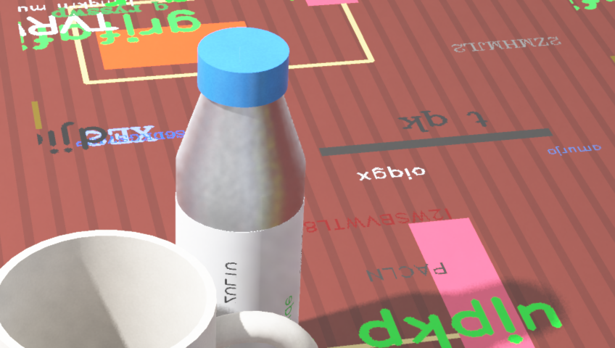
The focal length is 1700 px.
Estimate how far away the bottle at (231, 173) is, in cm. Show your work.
True size ≈ 4.3 cm
Endpoints: (176, 171), (305, 177)
Apparent size = √((305 − 176)² + (177 − 171)²) = 129 px
Distance = focal length × true size ÷ apparent size = 1700 × 4.3 ÷ 129 = 56.7 cm
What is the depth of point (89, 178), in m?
0.741
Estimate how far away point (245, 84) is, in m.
0.544
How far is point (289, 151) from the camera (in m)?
0.565
